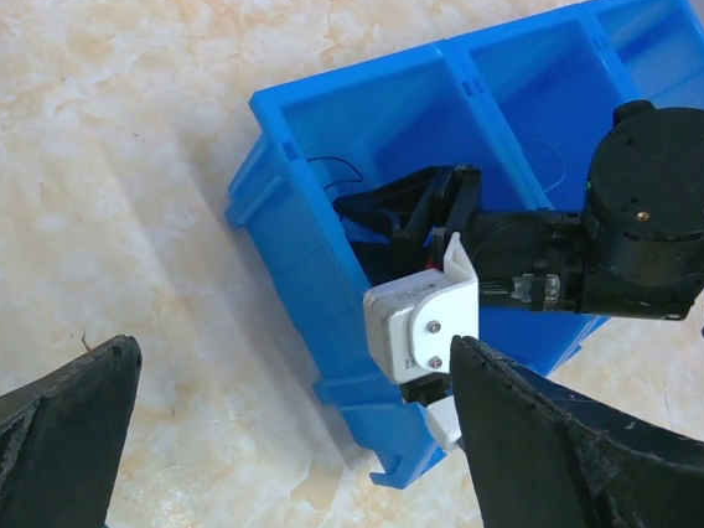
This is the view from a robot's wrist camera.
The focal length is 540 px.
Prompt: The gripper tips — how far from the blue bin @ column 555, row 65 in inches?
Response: approximately 16.1 inches

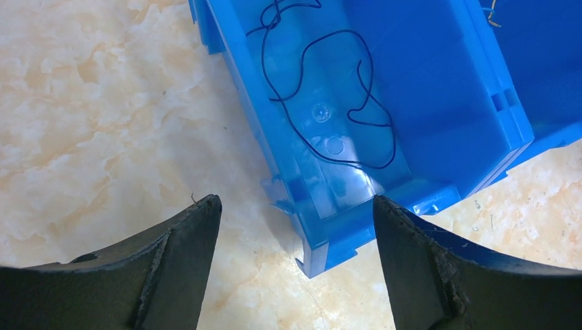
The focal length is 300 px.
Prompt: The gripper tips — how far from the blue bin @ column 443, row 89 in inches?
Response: approximately 5.7 inches

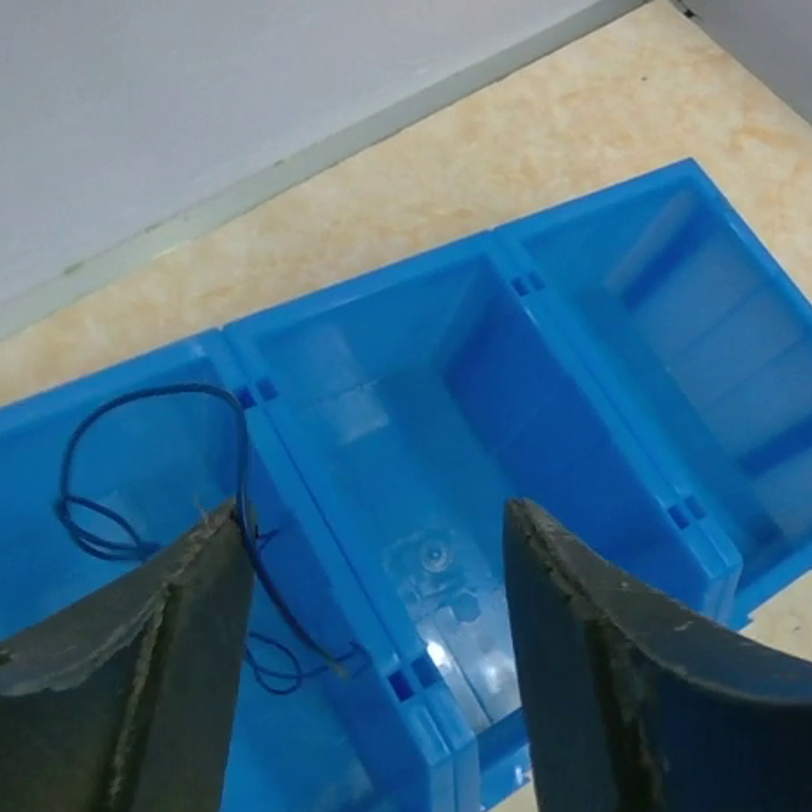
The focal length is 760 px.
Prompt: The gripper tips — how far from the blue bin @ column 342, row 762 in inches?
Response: approximately 10.6 inches

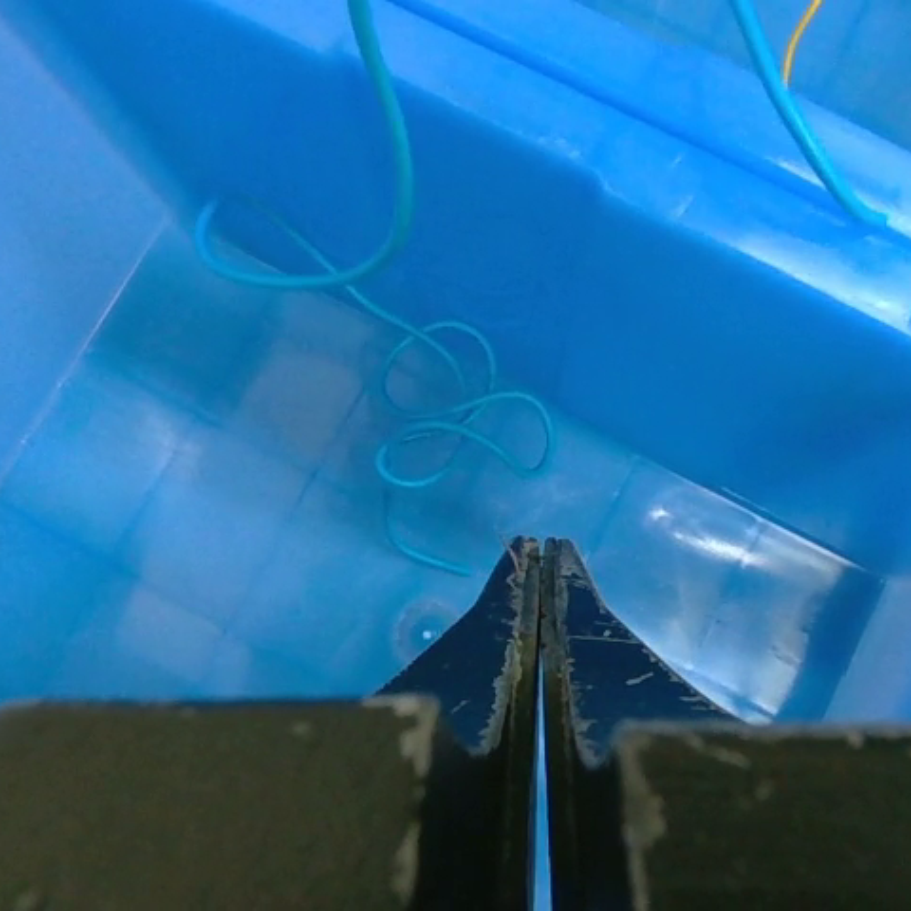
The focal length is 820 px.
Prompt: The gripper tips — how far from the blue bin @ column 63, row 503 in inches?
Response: approximately 5.0 inches

